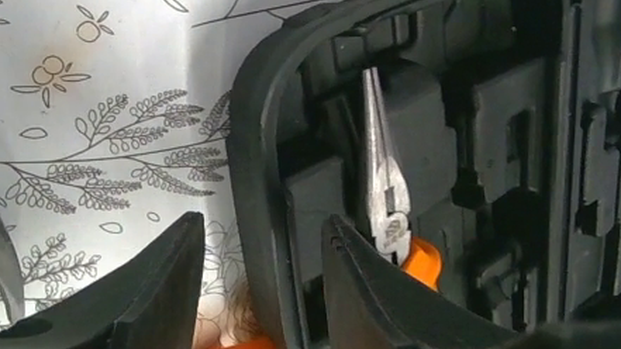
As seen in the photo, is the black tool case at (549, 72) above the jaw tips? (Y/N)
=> Y
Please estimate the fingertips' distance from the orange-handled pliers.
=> 4.9 cm
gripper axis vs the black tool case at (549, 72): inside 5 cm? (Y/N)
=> N
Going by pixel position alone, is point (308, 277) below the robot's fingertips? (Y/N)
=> Y
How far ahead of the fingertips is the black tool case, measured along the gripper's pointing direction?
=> 8.1 cm
